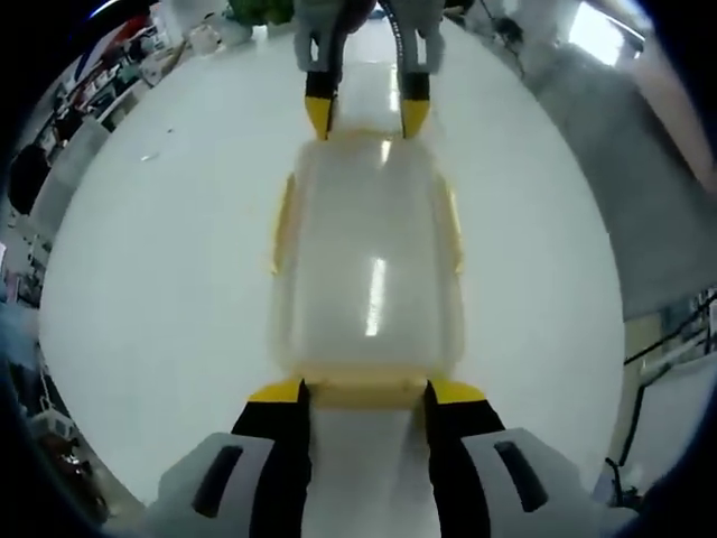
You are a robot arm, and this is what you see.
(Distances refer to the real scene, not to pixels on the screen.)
I'd like to know the distance between the point at [419, 467] and the point at [233, 405].

12 cm

Can you see whether the yellow end latch at [363, 396] or the point at [276, 146] is farther from the camera?

the point at [276, 146]

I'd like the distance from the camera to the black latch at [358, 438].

I can't see the black latch here.

